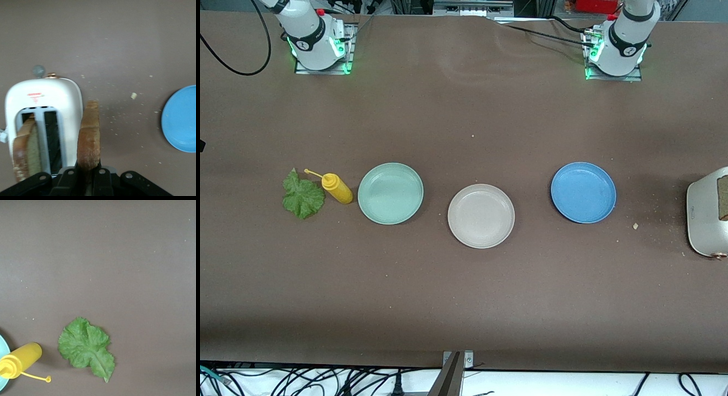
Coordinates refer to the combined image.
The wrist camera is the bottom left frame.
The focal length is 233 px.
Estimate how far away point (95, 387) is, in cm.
58.2
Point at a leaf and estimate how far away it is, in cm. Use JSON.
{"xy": [86, 348], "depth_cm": 55.7}
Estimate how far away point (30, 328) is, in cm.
57.0
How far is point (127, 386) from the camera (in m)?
0.576
